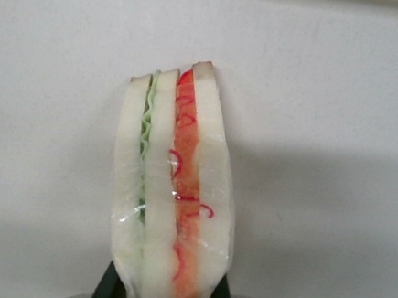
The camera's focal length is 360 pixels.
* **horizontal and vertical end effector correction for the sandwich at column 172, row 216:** right: 0.1 in, up: 1.5 in
